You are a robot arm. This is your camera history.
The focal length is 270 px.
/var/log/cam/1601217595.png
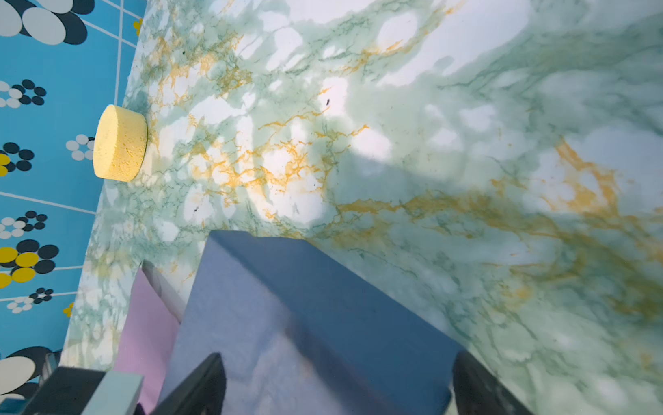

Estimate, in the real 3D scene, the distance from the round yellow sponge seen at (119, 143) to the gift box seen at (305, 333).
40.8 cm
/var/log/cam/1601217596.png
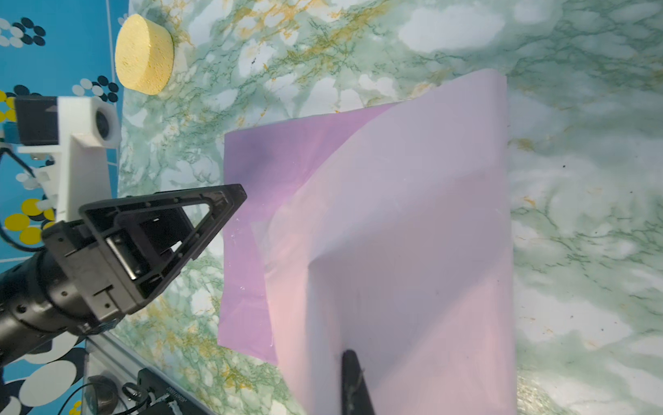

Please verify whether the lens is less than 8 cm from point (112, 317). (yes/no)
no
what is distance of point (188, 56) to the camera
41.2 cm
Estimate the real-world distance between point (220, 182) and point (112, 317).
22.4 cm
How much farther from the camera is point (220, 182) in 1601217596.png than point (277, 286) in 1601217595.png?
25.8 cm
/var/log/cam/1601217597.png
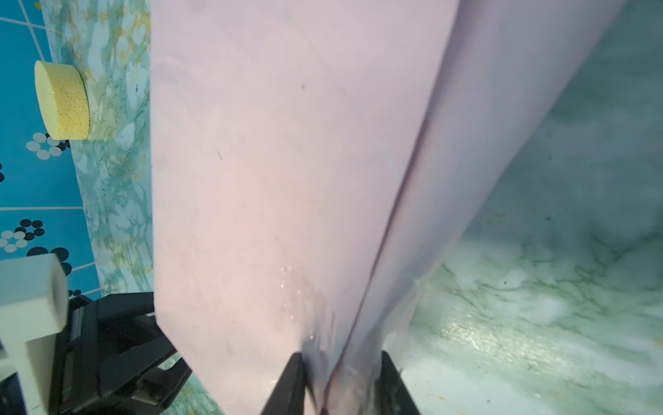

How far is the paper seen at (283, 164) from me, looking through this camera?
8.6 cm
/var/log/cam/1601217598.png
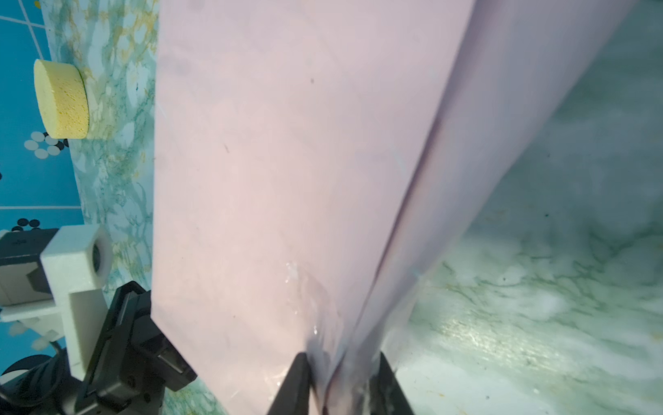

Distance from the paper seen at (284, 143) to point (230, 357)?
9.1 cm
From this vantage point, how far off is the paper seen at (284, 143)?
8.2 cm
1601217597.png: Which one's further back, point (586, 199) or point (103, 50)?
point (103, 50)
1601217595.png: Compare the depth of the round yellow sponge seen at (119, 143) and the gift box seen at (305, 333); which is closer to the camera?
the gift box
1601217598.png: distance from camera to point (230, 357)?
11.7 cm
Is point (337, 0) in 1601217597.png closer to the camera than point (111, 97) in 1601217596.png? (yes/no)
yes
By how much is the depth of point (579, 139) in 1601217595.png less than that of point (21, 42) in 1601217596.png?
33.2 cm
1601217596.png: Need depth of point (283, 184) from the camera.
32.4 cm
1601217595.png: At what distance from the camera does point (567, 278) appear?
11.6 cm
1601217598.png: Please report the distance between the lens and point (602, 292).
10.2 cm
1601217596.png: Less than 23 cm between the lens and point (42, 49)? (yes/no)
no
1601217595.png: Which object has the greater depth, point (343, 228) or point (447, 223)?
point (343, 228)
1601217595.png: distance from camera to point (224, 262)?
13.6 cm
